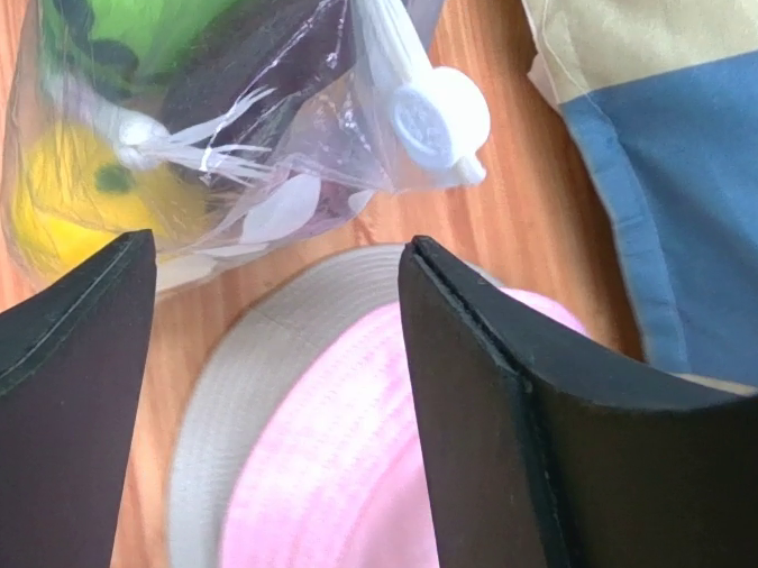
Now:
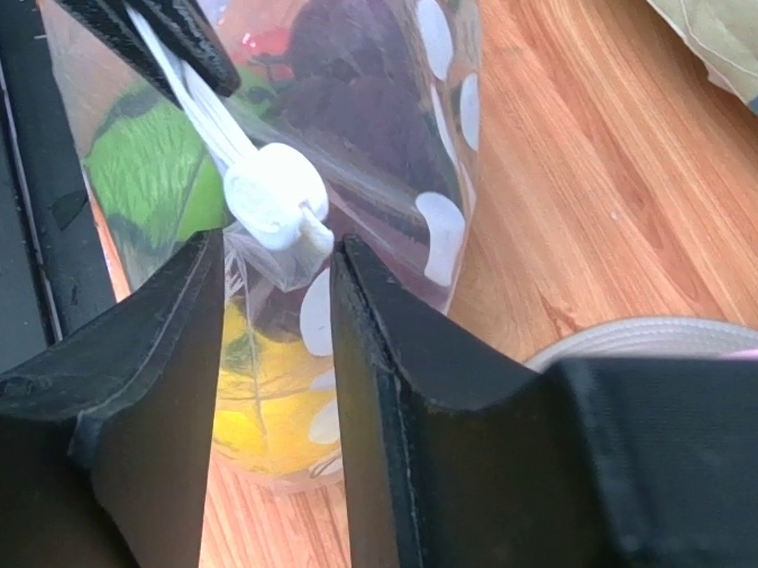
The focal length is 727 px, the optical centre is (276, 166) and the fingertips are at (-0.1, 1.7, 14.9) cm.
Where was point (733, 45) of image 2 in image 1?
[569, 54]
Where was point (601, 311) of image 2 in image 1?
[394, 233]
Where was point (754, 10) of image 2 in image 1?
[597, 33]
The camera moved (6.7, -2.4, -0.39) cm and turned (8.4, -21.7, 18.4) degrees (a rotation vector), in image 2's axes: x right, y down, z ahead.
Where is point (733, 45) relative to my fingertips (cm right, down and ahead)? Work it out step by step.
Match in image 1: (569, 54)
Lens distortion: small
Without the rotation = (569, 54) rotated by (-8.4, 21.7, -18.4) degrees = (898, -12)
Shift in x = 898 - 733 = 165 px
Pixels from centre = 898 - 276 = 622 px
Depth = (focal length · move right - pixels from centre · move ahead) / shift = (727 · 6.7 - 622 · (-0.39)) / 165 = (4870.9 - (-242.58)) / 165 = 5113.48 / 165 = 31.0 cm
Right of the camera ≈ 19.8 cm
Down from the camera ≈ -5.2 cm
From the fingertips = (right, down, depth) - fingertips = (19.8, -5.2, 31.0) - (-0.1, 1.7, 14.9) = (19.9, -6.9, 16.1) cm
Between the fingers? no
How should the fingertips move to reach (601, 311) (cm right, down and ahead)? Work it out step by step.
Match in image 1: (394, 233)
Lens distortion: small
Without the rotation = (394, 233) rotated by (-8.4, 21.7, -18.4) degrees = (752, 263)
Shift in x = 752 - 601 = 151 px
Pixels from centre = 752 - 276 = 476 px
Depth = (focal length · move right - pixels from centre · move ahead) / shift = (727 · 6.7 - 476 · (-0.39)) / 151 = (4870.9 - (-185.64)) / 151 = 5056.54 / 151 = 33.5 cm
Right of the camera = (x - centre x) · depth / focal length = (601 - 276) · 33.5 / 727 = 15.0 cm
Down from the camera = (y - centre y) · depth / focal length = (311 - 166) · 33.5 / 727 = 6.7 cm
From the fingertips = (right, down, depth) - fingertips = (15.0, 6.7, 33.5) - (-0.1, 1.7, 14.9) = (15.1, 5.0, 18.6) cm
Between the fingers? no
